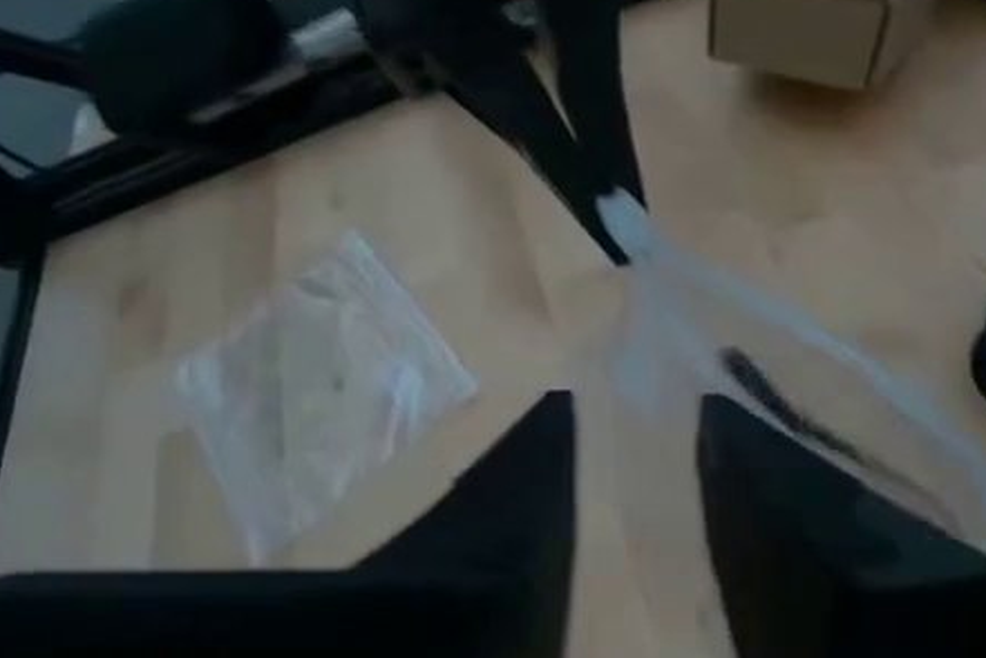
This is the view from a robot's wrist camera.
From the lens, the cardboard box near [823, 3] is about 40cm away.
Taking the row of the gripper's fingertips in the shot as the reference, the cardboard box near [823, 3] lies above it.
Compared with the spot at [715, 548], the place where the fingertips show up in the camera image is higher.
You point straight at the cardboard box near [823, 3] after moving 14cm to the right and 7cm up.
